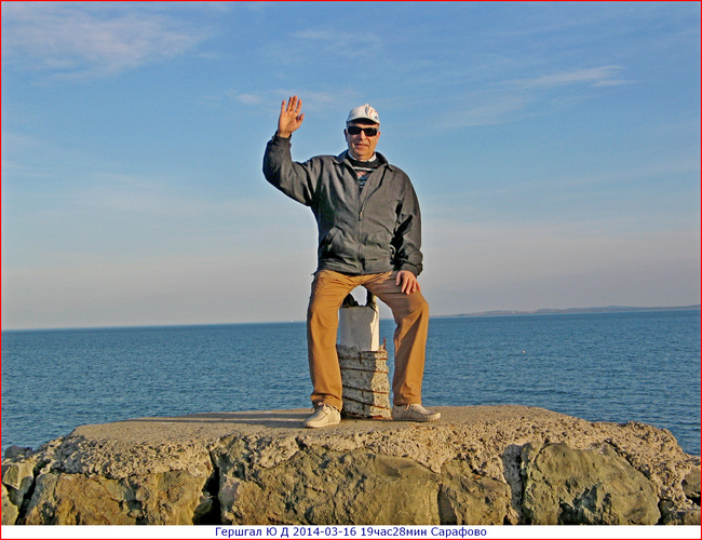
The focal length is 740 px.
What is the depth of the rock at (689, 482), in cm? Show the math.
Edge pixels: (698, 465), (698, 504)
Actual size ~ 33.6 cm
Size in pixels = 504 - 465 = 39 px
Distance from the camera = focal length * actual size / size in pixels = 740 * 33.6 / 39 = 637.5 cm
